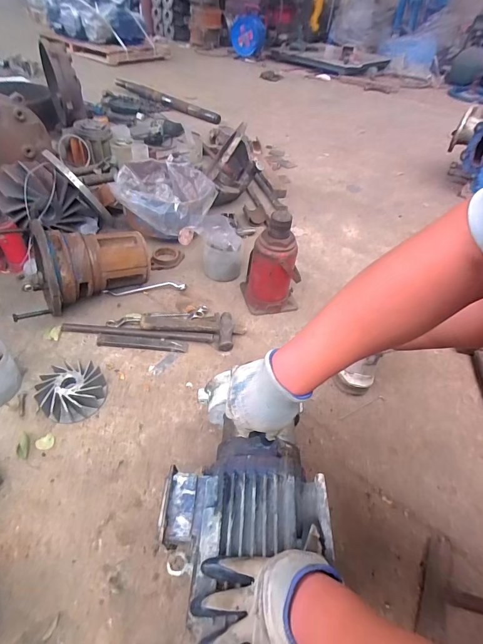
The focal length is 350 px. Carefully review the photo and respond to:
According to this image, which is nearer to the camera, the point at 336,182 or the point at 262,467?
the point at 262,467

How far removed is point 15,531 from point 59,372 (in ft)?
1.014

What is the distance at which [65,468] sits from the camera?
2.272ft

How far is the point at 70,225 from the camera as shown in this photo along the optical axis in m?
1.218

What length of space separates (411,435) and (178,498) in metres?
0.541

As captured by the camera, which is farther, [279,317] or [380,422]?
[279,317]

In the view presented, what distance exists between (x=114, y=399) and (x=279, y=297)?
0.511m

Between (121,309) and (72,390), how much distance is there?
310mm

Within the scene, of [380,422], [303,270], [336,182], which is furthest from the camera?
[336,182]

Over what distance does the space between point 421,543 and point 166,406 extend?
57.0 centimetres

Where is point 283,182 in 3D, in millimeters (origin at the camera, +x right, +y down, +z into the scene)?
(201, -674, 1689)

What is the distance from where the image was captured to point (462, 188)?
1711 mm

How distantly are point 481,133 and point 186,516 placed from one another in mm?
1894

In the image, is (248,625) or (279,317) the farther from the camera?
(279,317)

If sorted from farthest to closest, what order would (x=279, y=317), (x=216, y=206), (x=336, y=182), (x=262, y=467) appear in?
(x=336, y=182)
(x=216, y=206)
(x=279, y=317)
(x=262, y=467)

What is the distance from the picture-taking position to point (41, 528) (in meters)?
0.620

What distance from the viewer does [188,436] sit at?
2.463 feet

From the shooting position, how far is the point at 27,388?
0.808 metres

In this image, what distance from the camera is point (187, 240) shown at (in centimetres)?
117.9

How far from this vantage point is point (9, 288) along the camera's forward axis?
3.467 ft

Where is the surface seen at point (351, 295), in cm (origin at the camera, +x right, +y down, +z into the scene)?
(11.6, -2.8, 36.9)

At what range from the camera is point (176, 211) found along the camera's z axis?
1.110 metres

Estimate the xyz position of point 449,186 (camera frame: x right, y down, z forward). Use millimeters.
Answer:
(1046, -681, 1755)
